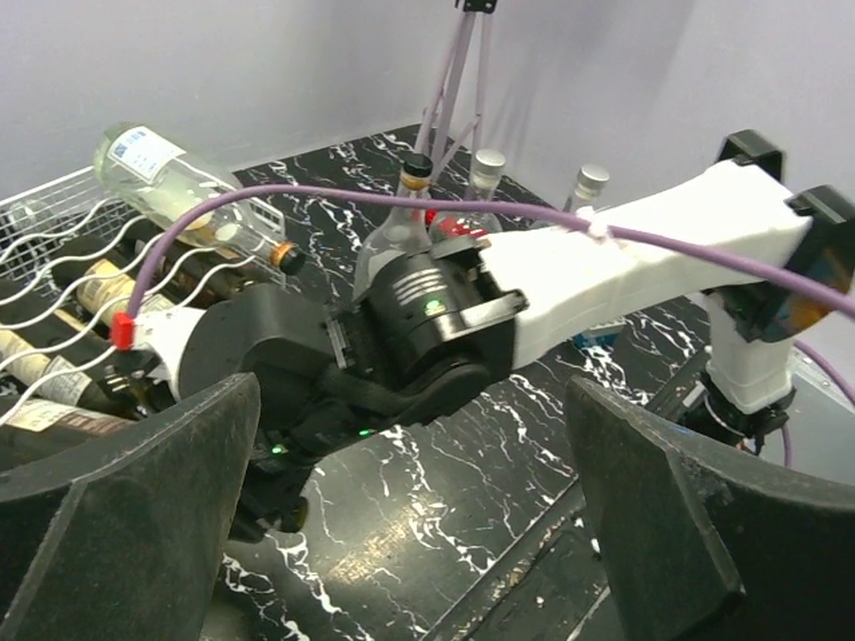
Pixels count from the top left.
Quick one: lateral offset from the jaws to the dark bottle located at <46, 428>? Reply in plain English.
Maybe 29.0 cm left.
distance from camera to the dark bottle located at <46, 428>? Reply in plain English.
The depth is 40.5 cm.
